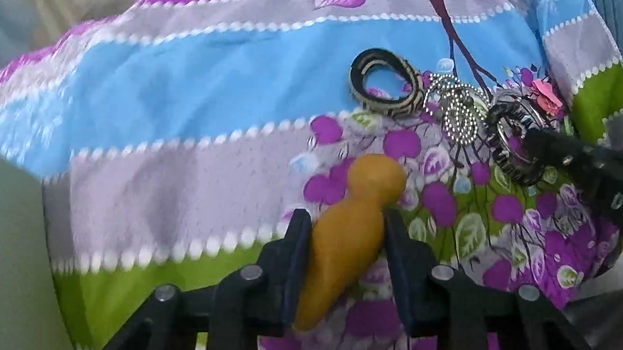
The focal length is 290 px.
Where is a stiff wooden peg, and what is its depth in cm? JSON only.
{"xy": [348, 226], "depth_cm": 10.5}
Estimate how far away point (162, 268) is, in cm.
10.4
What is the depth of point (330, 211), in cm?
11.1
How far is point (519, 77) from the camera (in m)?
0.23
